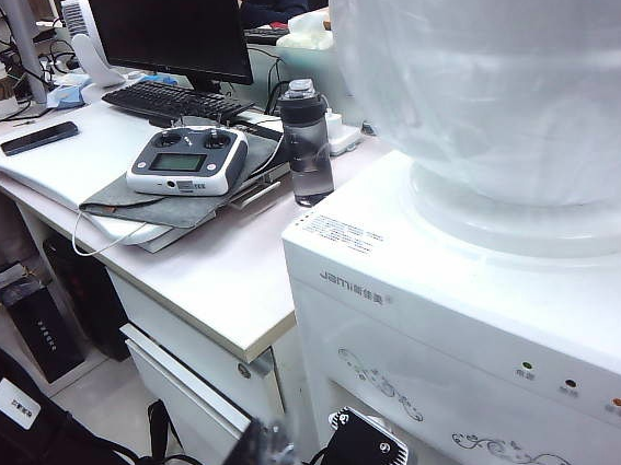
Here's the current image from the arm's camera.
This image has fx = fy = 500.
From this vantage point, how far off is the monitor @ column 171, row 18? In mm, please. 1055 mm
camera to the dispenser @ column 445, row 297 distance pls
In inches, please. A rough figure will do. 13 in
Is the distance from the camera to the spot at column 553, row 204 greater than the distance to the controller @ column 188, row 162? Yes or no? no
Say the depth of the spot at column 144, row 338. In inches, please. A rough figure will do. 36 in
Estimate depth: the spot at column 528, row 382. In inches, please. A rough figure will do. 12 in
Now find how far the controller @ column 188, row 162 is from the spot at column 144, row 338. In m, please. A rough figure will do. 0.35 m
